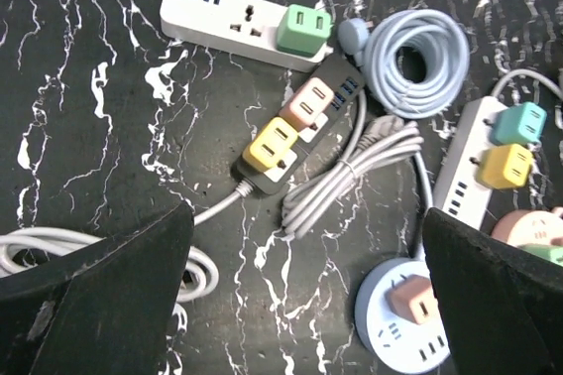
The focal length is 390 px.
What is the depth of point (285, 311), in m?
0.38
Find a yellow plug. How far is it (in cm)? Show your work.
Pixel: (276, 138)
Edge pixels: (257, 134), (283, 156)
Size in pixels = √((283 − 257)² + (156 − 134)²) = 34 px
Real size ≈ 2.7 cm
Depth = focal length × real size ÷ size in pixels = 390 × 2.7 ÷ 34 = 31.0 cm
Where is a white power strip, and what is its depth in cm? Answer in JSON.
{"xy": [205, 14], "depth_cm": 35.8}
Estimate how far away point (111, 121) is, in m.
0.35
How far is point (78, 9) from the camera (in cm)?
35.5
